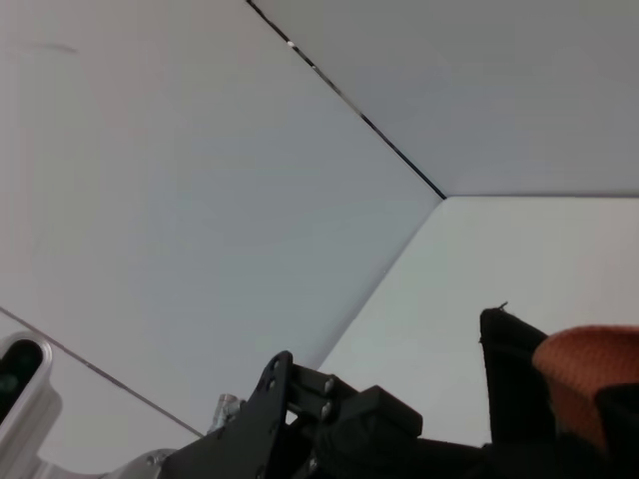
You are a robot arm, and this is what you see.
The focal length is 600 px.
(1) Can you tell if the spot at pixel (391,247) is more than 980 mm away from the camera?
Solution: No
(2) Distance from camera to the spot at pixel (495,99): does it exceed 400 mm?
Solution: Yes
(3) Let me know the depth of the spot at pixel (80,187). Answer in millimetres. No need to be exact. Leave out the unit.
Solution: 628
